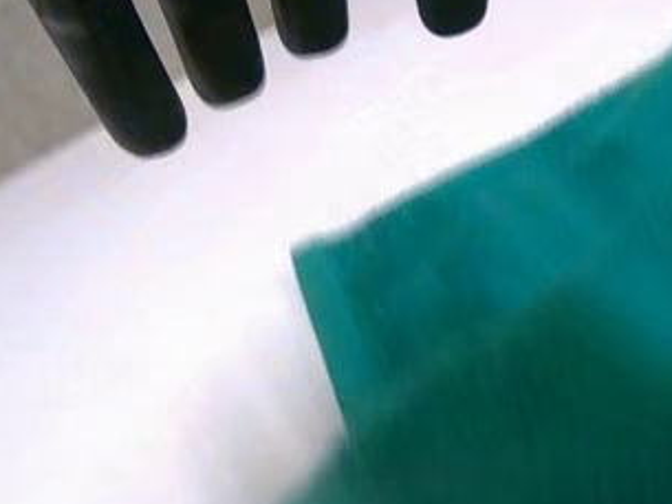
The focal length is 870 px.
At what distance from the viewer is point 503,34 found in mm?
523

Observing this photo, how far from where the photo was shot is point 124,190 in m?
0.565

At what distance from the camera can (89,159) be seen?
2.071 feet

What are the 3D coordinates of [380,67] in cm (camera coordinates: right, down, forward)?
(2.9, -11.8, 55.7)

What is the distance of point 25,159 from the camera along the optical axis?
0.688m

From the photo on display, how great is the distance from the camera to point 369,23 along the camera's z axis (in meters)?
0.626

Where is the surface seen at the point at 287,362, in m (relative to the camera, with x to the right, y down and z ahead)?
(-0.019, 0.045, 0.360)

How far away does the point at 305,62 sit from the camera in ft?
2.010

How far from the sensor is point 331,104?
0.543m

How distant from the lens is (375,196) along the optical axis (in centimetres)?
43.3

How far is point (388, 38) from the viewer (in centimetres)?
58.9
